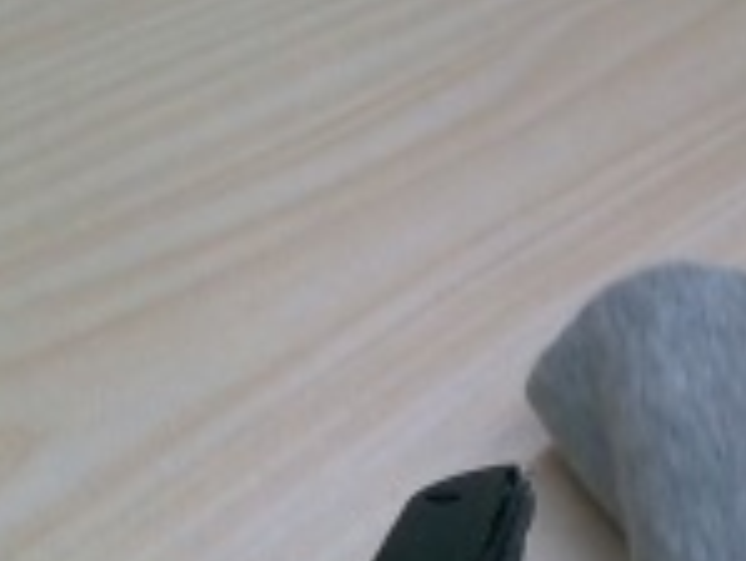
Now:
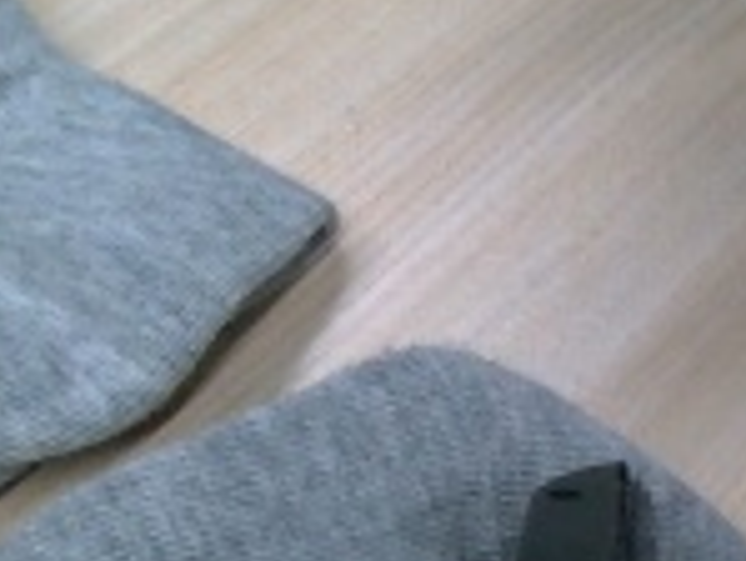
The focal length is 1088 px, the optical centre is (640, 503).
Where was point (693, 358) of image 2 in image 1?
out of view
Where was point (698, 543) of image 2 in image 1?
moved
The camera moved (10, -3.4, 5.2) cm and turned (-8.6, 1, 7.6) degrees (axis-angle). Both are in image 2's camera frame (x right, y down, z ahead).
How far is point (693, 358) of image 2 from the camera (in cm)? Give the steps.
Match in image 1: out of view, so can't triangulate
Estimated depth ≈ 14.2 cm
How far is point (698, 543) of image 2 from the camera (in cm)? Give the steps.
Match in image 1: it moved, so can't triangulate
Estimated depth ≈ 9.5 cm
